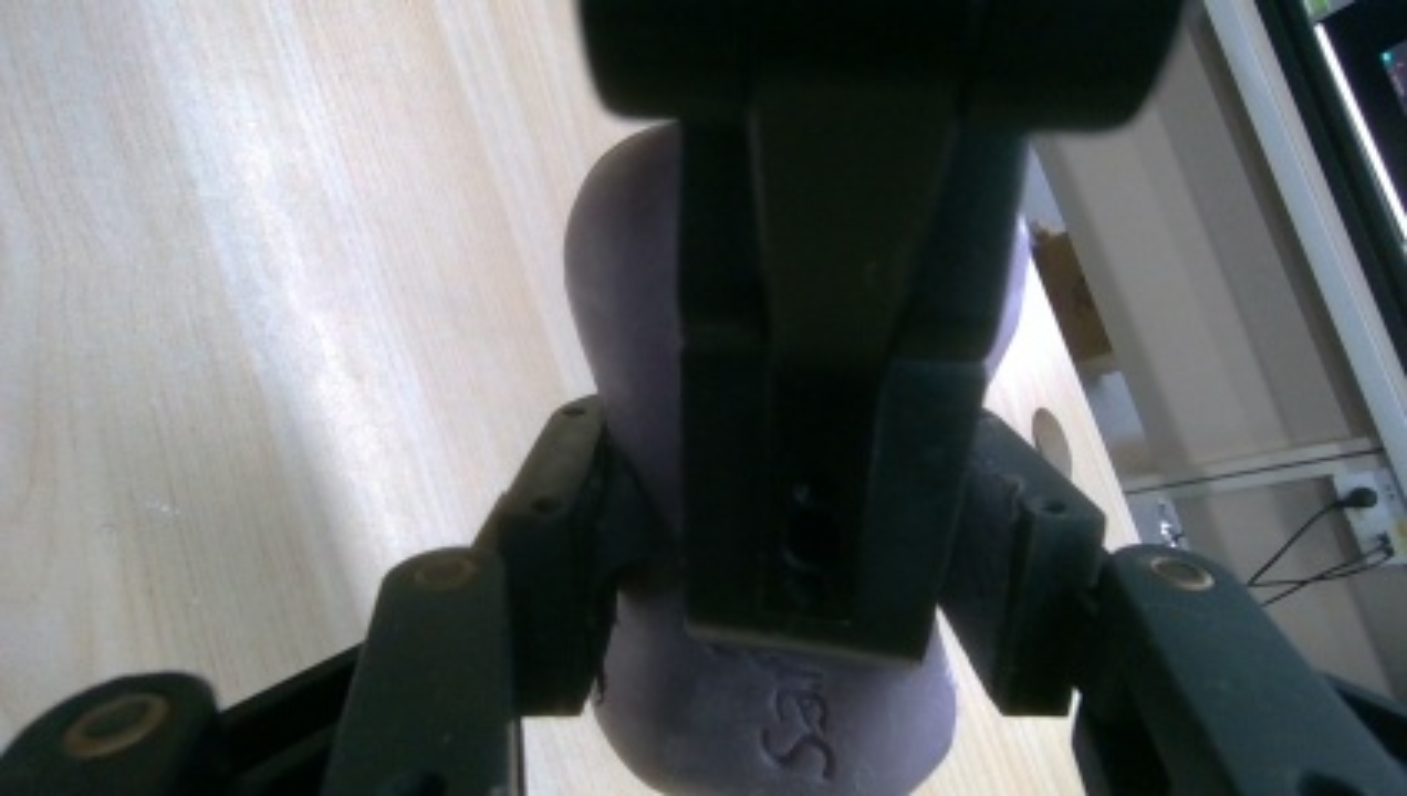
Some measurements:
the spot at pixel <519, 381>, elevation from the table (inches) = 0.0
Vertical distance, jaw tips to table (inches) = 4.3
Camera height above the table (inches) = 7.3
